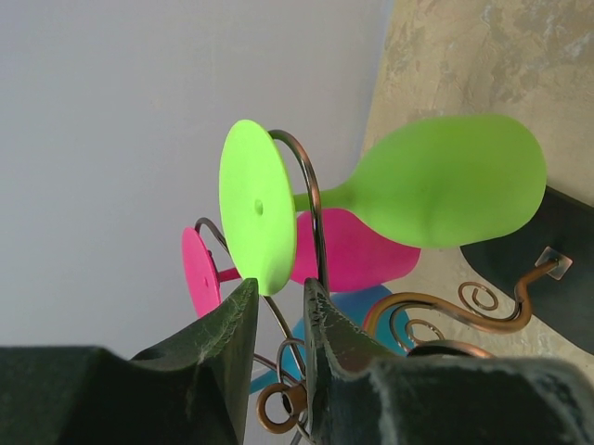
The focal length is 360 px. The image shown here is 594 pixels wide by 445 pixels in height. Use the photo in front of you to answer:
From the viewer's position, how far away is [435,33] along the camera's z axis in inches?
17.08

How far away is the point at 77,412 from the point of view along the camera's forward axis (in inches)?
1.31

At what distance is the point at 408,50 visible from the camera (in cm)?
46.9

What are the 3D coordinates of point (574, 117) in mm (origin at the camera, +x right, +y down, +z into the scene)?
(255, -101, 333)

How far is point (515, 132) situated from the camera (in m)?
0.205

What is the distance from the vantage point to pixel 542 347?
15.39 inches

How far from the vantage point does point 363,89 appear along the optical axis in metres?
0.534

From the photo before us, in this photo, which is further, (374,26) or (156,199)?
(374,26)

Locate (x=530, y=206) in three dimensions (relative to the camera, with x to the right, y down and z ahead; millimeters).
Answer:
(132, -11, 207)

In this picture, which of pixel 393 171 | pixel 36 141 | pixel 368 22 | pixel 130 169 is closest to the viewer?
pixel 393 171

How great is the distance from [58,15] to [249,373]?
373 millimetres

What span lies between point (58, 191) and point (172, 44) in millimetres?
200

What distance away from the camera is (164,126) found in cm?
41.5

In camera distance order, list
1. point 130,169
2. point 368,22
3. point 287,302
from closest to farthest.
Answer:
point 130,169, point 368,22, point 287,302

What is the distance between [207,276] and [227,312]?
130 millimetres

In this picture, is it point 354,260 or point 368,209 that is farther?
point 354,260

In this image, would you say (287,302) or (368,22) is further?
(287,302)

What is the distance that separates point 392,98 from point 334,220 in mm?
318

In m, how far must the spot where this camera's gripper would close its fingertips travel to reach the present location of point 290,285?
0.508

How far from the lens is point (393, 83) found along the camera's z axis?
1.636 ft

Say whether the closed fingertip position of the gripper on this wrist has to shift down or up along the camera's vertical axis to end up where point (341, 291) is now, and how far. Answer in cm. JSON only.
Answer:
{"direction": "down", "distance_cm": 2.5}

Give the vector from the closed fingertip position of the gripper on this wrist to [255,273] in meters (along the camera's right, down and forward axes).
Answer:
(-0.012, -0.003, 0.014)

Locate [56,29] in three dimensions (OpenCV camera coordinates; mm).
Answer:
(-225, -180, 326)

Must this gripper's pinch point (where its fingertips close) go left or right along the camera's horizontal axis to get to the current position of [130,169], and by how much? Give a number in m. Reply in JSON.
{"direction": "left", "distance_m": 0.190}

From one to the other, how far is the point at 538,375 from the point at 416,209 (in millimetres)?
159

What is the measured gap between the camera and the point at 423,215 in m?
0.187

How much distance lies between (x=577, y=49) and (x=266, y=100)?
0.328 m
